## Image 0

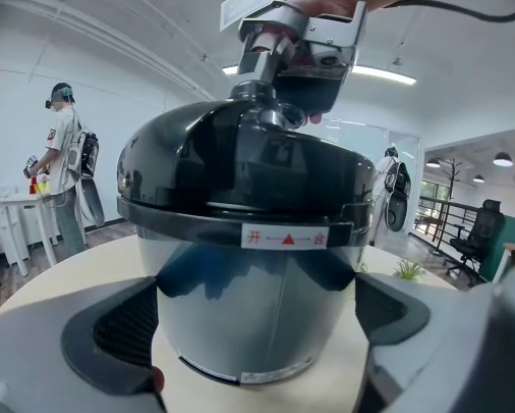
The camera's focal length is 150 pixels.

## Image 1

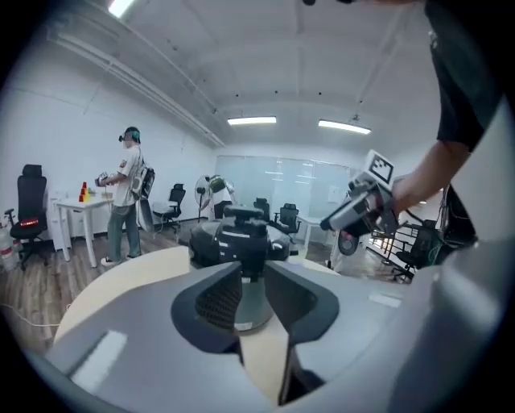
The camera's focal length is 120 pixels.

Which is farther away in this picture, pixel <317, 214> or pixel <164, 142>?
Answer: pixel <317, 214>
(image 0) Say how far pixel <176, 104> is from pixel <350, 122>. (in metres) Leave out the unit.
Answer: 4.12
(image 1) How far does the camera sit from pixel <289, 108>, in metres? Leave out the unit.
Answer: 2.92
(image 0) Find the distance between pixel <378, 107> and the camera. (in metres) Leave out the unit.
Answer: 2.69
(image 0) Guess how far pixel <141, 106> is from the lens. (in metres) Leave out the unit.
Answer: 2.22
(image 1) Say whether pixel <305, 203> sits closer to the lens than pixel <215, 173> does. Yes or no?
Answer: Yes
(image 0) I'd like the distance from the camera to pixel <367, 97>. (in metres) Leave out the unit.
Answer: 2.71
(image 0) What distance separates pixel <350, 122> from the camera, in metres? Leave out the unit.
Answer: 3.00
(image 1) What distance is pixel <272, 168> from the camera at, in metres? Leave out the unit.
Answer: 3.89
